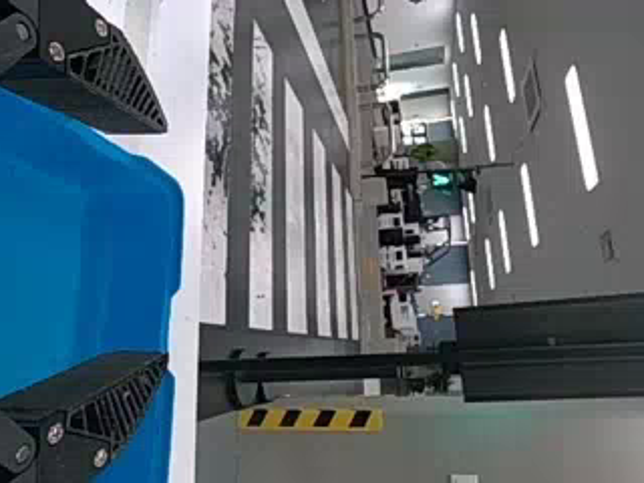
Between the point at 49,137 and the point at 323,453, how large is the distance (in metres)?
2.248

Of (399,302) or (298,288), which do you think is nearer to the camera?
(298,288)

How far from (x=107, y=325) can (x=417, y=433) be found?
6.719 ft

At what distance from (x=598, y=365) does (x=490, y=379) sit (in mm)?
355

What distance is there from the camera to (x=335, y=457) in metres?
2.227

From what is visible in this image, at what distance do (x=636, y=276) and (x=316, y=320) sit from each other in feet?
8.454

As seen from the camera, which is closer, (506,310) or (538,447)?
(506,310)

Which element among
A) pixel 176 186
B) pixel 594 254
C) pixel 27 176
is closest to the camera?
pixel 27 176

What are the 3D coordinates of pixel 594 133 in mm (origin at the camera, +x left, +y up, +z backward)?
(-2350, 930, -3748)

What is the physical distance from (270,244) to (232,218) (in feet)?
2.036

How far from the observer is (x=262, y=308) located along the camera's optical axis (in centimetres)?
290.4

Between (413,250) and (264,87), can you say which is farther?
(413,250)

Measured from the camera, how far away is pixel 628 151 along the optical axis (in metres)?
3.276

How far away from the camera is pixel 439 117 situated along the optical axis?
657.0cm

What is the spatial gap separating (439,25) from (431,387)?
5574mm

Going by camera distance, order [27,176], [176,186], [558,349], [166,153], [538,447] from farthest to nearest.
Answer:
[538,447]
[558,349]
[166,153]
[176,186]
[27,176]

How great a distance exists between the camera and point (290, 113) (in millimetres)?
3815

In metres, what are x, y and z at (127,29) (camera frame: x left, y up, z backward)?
(0.239, 0.261, -0.530)

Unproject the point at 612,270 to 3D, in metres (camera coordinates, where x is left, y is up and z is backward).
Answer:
(-2.319, -0.233, -3.473)

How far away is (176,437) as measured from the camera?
1.794ft

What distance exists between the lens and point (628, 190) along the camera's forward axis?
10.752 ft

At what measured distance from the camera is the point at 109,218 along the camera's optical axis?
0.457 metres

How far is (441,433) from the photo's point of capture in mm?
2133
